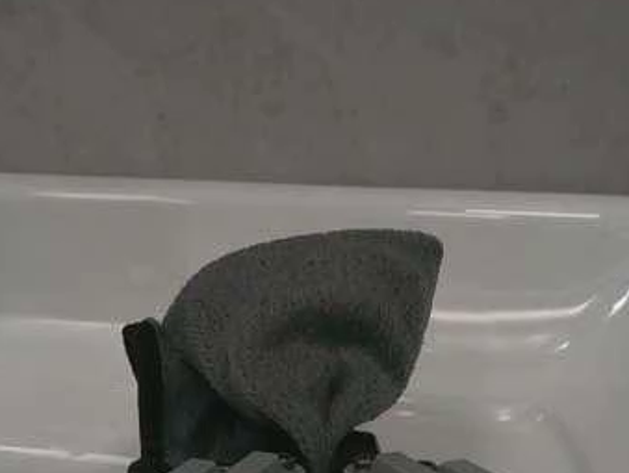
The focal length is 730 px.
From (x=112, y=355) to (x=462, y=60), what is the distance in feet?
0.67

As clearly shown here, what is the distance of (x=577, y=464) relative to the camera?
27.3 cm

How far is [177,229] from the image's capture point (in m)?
0.33

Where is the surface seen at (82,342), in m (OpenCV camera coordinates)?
(-0.109, 0.050, 0.333)

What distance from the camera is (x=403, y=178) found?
1.129 ft

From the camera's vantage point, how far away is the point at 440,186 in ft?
1.13

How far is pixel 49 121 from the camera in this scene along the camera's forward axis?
0.34 m

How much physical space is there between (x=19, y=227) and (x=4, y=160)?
38mm

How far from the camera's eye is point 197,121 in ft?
1.11

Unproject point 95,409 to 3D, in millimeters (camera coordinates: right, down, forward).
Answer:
(-91, 72, 294)

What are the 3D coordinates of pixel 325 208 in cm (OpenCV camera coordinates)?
(0.5, -1.3, 33.3)

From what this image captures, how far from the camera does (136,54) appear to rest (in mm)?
327

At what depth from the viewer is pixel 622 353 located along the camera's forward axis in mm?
292

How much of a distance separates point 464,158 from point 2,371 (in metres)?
0.23

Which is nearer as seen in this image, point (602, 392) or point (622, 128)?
point (602, 392)

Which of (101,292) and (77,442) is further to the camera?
(101,292)

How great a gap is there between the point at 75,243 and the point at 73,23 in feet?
0.33

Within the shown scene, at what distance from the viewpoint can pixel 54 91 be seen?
13.17 inches

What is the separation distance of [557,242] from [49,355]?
23.5 centimetres

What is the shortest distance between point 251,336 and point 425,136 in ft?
0.62
